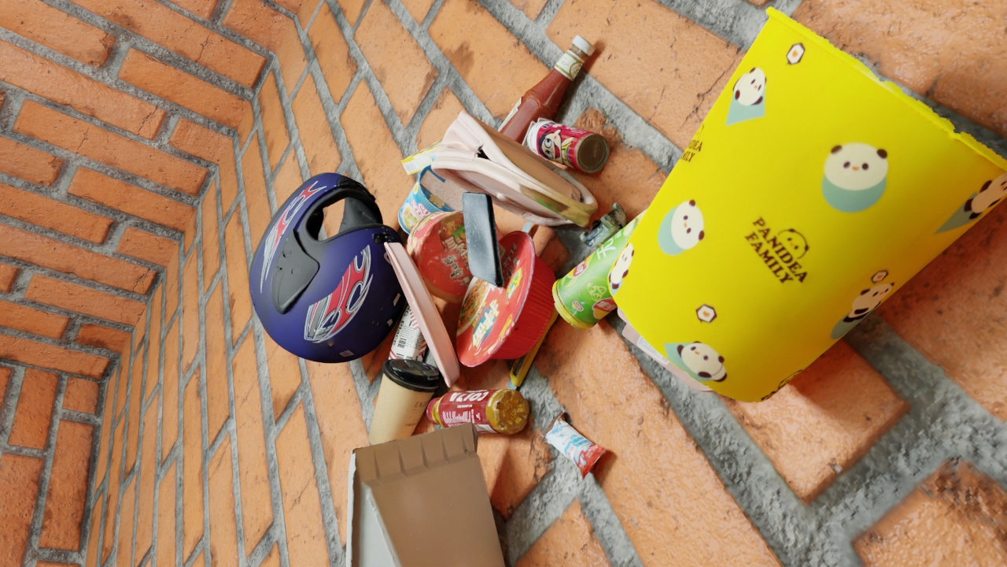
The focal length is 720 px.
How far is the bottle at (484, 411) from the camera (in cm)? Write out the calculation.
Edges: (428, 404), (529, 415)
True size ≈ 13.8 cm
Size in pixels = √((529 − 428)² + (415 − 404)²) = 102 px
Distance = focal length × true size ÷ size in pixels = 720 × 13.8 ÷ 102 = 97.4 cm
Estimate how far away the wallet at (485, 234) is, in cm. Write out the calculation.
Edges: (475, 193), (487, 282)
True size ≈ 11.9 cm
Size in pixels = √((487 − 475)² + (282 − 193)²) = 90 px
Distance = focal length × true size ÷ size in pixels = 720 × 11.9 ÷ 90 = 95.2 cm
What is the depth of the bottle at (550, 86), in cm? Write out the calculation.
Edges: (592, 44), (508, 137)
True size ≈ 18.8 cm
Size in pixels = √((592 − 508)² + (137 − 44)²) = 125 px
Distance = focal length × true size ÷ size in pixels = 720 × 18.8 ÷ 125 = 108.3 cm
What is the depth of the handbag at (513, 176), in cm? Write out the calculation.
Edges: (442, 138), (588, 224)
True size ≈ 21.3 cm
Size in pixels = √((588 − 442)² + (224 − 138)²) = 169 px
Distance = focal length × true size ÷ size in pixels = 720 × 21.3 ÷ 169 = 90.7 cm
